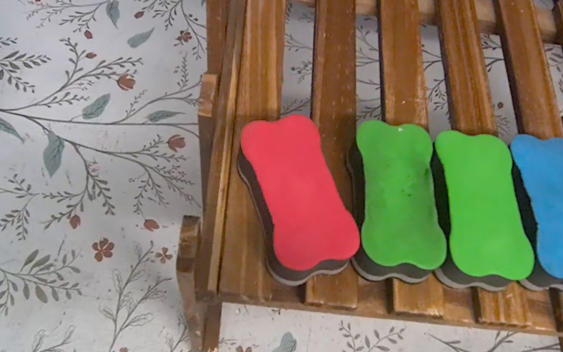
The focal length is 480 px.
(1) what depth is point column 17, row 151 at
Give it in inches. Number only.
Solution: 15.2
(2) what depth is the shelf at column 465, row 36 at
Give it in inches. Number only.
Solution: 11.8
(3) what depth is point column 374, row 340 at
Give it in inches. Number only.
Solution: 13.9
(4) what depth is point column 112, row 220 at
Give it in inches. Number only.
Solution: 14.6
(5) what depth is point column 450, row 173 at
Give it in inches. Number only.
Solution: 8.9
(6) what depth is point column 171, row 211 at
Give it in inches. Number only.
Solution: 15.0
